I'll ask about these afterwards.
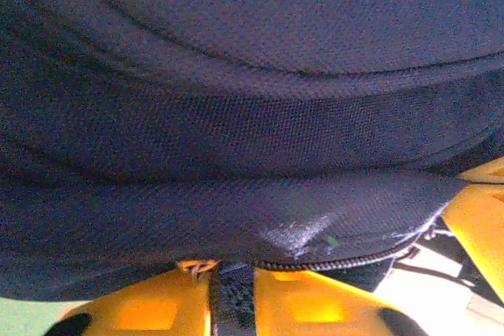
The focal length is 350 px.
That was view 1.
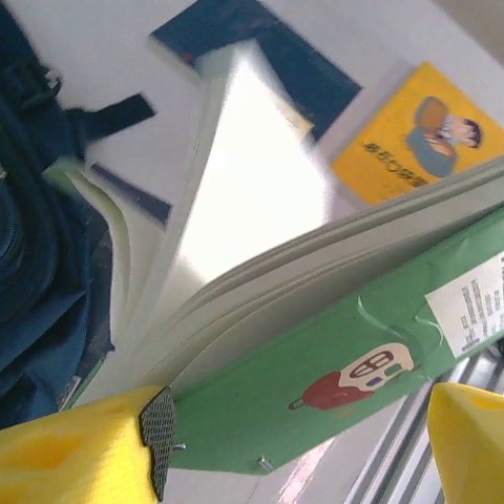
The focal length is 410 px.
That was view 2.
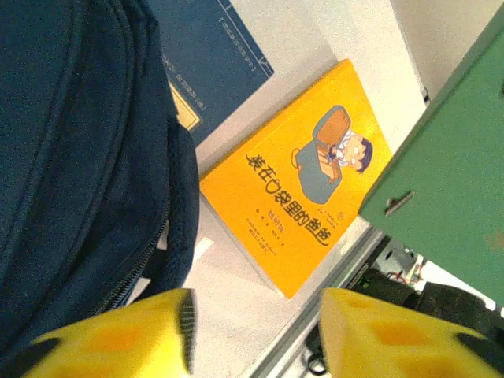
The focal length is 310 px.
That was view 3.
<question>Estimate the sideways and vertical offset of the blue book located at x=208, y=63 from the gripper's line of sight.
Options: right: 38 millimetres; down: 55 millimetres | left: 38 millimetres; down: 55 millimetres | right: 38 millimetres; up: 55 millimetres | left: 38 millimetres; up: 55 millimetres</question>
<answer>left: 38 millimetres; up: 55 millimetres</answer>
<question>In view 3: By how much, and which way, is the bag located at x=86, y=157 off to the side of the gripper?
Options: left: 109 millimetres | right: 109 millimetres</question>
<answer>left: 109 millimetres</answer>
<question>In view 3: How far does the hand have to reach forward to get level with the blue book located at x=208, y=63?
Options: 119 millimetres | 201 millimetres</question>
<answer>201 millimetres</answer>
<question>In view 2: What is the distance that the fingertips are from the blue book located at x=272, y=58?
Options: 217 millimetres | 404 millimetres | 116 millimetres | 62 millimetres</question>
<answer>404 millimetres</answer>
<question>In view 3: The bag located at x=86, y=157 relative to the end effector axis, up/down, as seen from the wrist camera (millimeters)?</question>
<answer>Up: 4 millimetres</answer>
